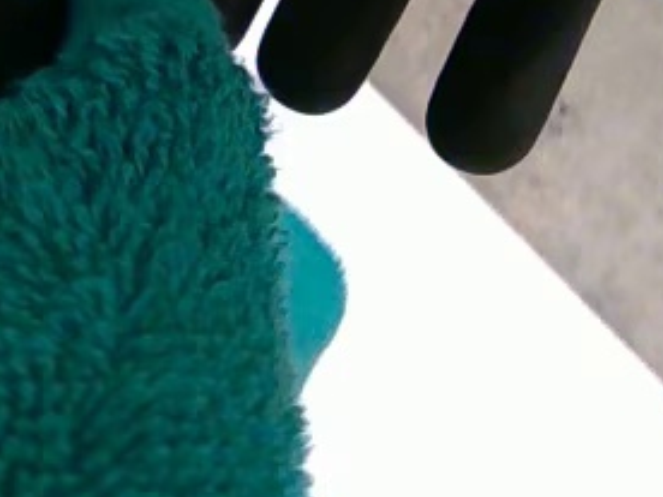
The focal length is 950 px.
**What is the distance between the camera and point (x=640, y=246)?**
approximately 617 mm

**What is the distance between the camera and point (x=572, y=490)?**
approximately 427 mm

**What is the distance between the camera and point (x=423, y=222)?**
approximately 548 mm

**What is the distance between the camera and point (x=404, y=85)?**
approximately 658 mm

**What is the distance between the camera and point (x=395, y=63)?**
approximately 658 mm

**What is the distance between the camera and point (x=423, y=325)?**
approximately 464 mm

